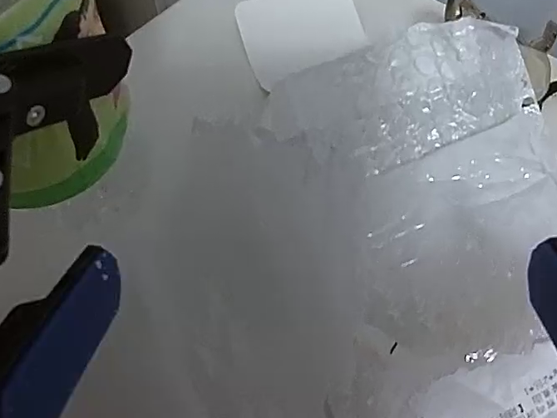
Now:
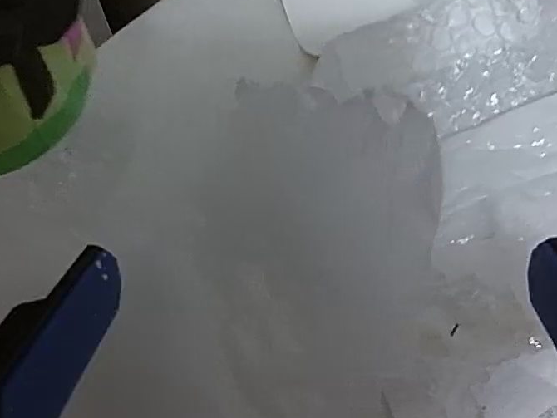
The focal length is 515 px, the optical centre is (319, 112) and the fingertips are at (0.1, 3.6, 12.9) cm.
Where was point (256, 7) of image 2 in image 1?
[218, 43]
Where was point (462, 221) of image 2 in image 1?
[402, 247]
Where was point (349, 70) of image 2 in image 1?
[298, 108]
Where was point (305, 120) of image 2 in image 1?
[257, 154]
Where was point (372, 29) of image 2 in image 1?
[320, 69]
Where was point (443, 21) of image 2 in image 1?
[385, 61]
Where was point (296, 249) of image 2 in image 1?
[250, 272]
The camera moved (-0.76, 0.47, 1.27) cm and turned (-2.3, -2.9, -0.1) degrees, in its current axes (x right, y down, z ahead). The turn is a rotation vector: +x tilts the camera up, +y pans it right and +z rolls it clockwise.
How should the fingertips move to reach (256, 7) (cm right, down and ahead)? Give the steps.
Match in image 1: (218, 43)
Lens distortion: too large to triangulate
Depth by eye ≈ 23.0 cm
Right of the camera = (x - centre x) × depth / focal length = (256 - 319) × 23.0 / 515 = -2.8 cm
Down from the camera = (y - centre y) × depth / focal length = (7 - 112) × 23.0 / 515 = -4.7 cm
From the fingertips = (right, down, depth) - fingertips = (-2.8, -4.7, 23.0) - (0.1, 3.6, 12.9) = (-2.9, -8.3, 10.1) cm
Between the fingers? no
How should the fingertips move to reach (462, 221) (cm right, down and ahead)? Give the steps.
Match in image 1: (402, 247)
Lens distortion: too large to triangulate
Depth by eye ≈ 14.2 cm
Right of the camera ≈ 4.1 cm
Down from the camera ≈ 3.1 cm
From the fingertips = (right, down, depth) - fingertips = (4.1, 3.1, 14.2) - (0.1, 3.6, 12.9) = (4.0, -0.5, 1.3) cm
Between the fingers? maybe
